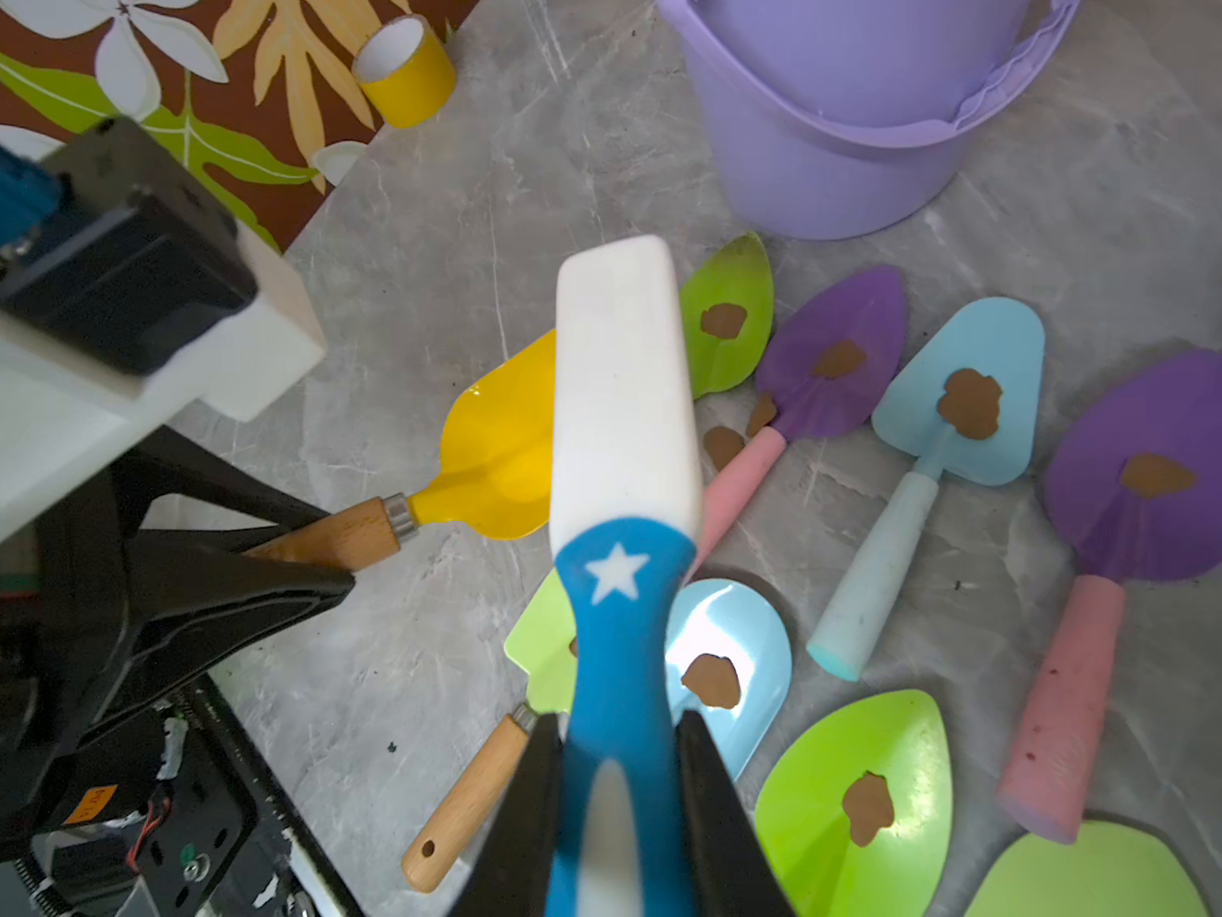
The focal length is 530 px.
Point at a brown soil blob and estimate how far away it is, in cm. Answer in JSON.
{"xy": [970, 404], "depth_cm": 28.2}
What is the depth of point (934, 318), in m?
0.31
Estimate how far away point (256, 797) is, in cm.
34.0
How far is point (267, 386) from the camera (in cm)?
12.1
